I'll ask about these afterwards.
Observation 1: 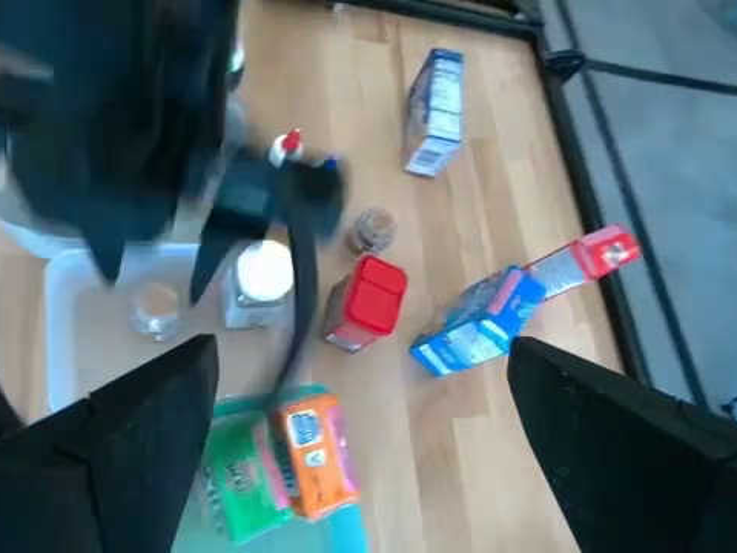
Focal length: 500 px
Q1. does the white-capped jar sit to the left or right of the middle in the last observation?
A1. left

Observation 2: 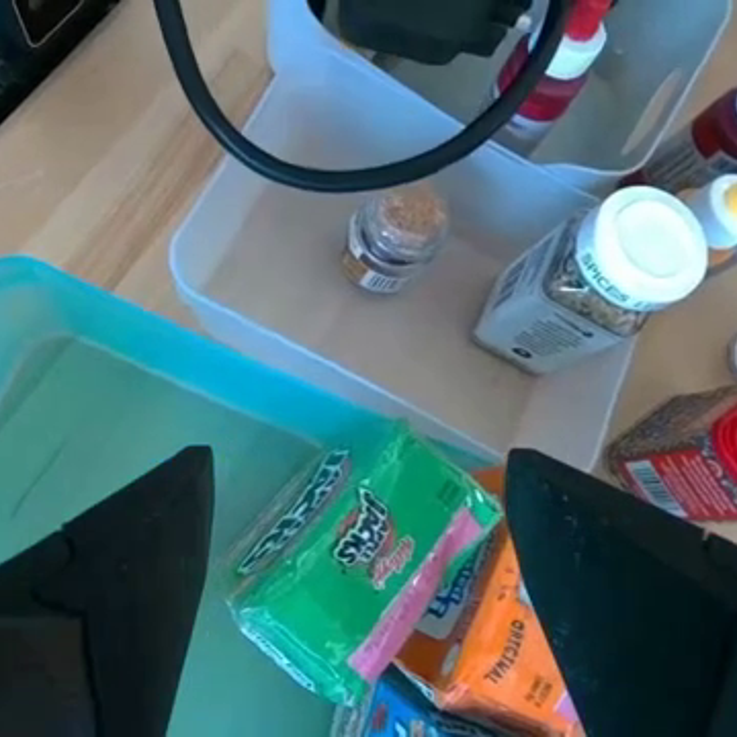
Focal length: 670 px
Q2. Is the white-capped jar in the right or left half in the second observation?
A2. right

